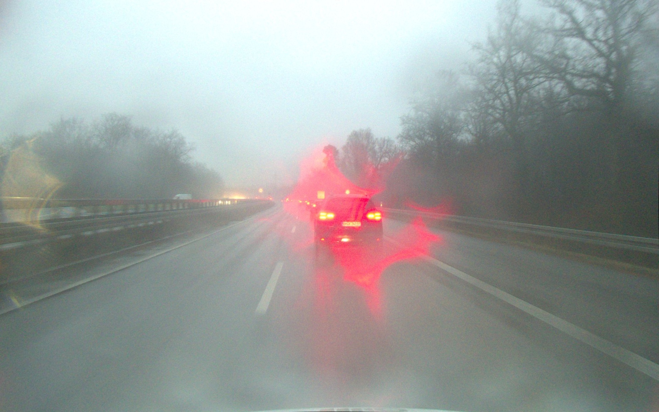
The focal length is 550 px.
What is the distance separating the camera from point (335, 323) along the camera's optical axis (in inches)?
271

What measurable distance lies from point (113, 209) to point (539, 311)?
14257mm

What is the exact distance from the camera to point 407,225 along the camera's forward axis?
13.7m

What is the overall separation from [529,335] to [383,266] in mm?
7381

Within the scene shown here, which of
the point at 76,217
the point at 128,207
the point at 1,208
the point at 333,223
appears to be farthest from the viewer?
the point at 128,207

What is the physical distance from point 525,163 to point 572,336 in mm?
60626

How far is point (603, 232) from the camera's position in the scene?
21305 millimetres

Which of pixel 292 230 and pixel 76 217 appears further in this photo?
pixel 76 217

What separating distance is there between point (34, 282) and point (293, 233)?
18.7ft

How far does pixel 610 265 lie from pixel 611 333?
7.59m

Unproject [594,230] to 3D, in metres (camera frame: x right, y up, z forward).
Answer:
(10.15, -1.02, 21.70)

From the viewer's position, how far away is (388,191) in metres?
13.6

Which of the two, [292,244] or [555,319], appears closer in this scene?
[555,319]

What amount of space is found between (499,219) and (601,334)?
27477 millimetres

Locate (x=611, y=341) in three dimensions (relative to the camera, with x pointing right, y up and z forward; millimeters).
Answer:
(3070, -1465, 6155)

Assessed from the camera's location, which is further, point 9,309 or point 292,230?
point 292,230

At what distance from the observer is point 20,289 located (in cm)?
948

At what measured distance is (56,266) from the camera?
10792 millimetres

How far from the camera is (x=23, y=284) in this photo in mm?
9831

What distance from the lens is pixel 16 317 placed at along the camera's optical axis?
24.1ft

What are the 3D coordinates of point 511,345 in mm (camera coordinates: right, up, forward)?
(1900, -1467, 5952)

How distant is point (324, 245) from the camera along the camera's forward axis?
1363 centimetres

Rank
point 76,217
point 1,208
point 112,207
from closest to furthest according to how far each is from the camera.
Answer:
point 1,208 → point 76,217 → point 112,207
